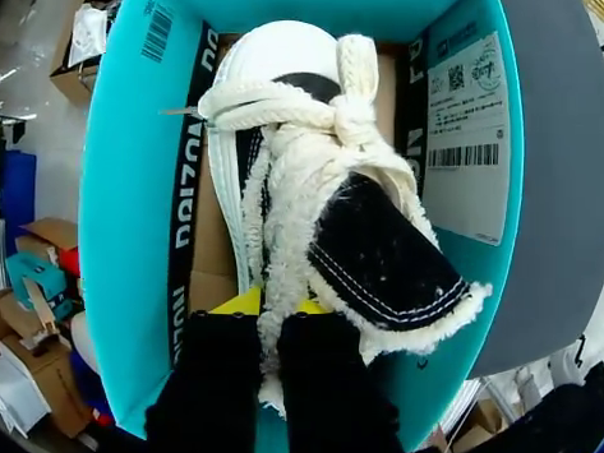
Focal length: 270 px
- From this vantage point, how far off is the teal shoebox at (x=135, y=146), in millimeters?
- 138 mm
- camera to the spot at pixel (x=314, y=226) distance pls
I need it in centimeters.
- 9.7 cm
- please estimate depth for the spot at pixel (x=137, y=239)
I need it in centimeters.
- 15.6 cm
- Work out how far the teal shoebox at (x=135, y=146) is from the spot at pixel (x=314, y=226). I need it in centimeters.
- 12.3 cm
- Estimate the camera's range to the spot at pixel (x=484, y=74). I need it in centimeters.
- 10.1 cm
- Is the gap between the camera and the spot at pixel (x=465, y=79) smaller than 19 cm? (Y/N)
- Y
